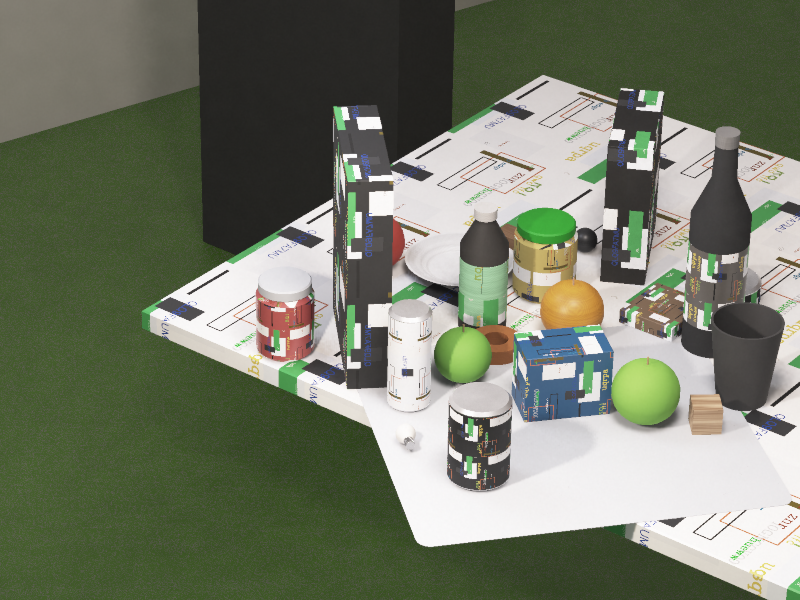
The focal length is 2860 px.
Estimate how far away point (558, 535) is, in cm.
474.9
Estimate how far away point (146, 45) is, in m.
6.06
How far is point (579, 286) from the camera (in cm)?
360.8
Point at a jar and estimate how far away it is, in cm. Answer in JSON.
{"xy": [543, 252], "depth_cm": 367.3}
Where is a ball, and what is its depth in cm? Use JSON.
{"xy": [586, 240], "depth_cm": 381.7}
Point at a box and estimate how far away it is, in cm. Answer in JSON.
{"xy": [562, 373], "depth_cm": 344.6}
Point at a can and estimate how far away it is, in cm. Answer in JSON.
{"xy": [479, 436], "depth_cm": 329.8}
